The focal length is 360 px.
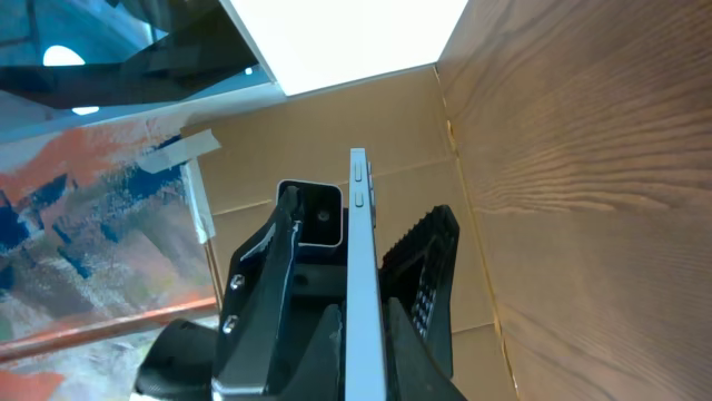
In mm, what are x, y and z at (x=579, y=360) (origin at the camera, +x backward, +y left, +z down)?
(-490, -310, 221)

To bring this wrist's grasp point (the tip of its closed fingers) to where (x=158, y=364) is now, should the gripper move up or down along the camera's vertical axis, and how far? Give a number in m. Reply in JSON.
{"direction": "down", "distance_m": 0.062}

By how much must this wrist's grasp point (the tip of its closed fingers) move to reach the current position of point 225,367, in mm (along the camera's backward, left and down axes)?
(-30, 44, 24)

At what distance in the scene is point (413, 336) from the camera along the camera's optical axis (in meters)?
0.08

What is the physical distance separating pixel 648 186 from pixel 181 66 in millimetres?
765

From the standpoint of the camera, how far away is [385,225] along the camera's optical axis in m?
0.81

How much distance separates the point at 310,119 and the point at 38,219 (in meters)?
0.64

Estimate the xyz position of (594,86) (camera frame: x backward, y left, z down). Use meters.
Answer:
(-0.345, -0.233, -0.108)

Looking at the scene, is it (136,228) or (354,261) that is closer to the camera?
(354,261)

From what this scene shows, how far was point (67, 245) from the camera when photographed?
792 millimetres

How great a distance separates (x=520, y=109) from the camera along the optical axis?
0.49 m

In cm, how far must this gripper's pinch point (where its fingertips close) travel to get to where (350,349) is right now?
2.5

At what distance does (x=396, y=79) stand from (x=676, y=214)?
2.052 feet

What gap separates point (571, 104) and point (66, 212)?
3.180 ft

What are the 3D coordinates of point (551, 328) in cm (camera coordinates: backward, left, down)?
(-54.9, -30.4, 19.8)

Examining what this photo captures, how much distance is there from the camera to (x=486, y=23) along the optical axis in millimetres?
535

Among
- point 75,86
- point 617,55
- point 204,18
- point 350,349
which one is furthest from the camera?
point 75,86

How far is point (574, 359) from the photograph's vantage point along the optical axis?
19.64 inches

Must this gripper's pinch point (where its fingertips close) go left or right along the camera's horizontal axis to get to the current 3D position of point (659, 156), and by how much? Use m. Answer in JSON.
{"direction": "right", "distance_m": 0.251}

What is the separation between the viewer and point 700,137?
10.07 inches

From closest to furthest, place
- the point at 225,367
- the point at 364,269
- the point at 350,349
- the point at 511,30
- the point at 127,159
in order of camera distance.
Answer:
the point at 350,349
the point at 364,269
the point at 225,367
the point at 511,30
the point at 127,159

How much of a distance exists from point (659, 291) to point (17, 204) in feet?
3.69

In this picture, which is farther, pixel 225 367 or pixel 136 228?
pixel 136 228

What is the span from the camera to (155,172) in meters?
0.80

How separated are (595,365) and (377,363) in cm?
51.8

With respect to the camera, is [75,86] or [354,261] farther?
[75,86]

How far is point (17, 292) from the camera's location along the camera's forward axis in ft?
2.60
